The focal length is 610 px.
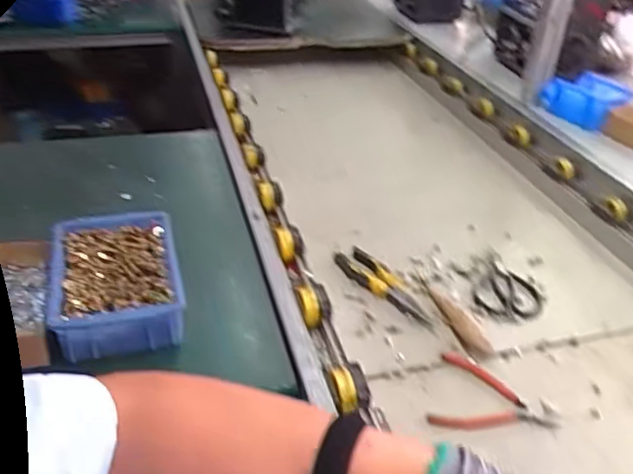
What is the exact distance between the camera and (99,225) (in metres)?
0.744

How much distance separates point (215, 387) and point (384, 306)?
18.14 inches

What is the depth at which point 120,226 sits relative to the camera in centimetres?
74.6

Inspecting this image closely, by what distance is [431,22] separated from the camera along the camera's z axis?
184.2cm

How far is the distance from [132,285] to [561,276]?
62.6cm

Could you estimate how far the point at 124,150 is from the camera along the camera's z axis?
3.304ft

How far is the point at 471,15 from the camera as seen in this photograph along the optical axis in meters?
1.986

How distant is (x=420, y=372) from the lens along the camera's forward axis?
2.478 feet

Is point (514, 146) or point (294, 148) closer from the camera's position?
point (514, 146)

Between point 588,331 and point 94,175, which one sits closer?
point 588,331

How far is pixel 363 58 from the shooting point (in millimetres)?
1630

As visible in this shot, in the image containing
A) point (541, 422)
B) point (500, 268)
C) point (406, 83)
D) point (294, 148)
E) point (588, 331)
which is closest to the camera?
point (541, 422)

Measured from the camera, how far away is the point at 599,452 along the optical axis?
675 mm

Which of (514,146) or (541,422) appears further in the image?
(514,146)

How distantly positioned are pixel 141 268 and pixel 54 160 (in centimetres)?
34.8

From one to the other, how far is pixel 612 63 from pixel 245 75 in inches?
35.39

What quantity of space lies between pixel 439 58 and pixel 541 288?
84.9cm

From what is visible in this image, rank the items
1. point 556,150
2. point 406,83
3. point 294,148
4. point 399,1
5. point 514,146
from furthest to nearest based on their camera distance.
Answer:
1. point 399,1
2. point 294,148
3. point 406,83
4. point 514,146
5. point 556,150

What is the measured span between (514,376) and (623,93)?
0.713 meters

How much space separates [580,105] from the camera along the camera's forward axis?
3.904 feet

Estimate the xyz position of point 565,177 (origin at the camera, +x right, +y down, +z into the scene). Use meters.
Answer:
(0.453, -0.108, 1.114)

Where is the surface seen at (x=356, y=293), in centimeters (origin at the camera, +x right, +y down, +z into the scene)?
(5.7, 8.1, 87.1)

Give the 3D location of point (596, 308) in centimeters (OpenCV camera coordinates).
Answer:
(39.5, 10.1, 86.6)
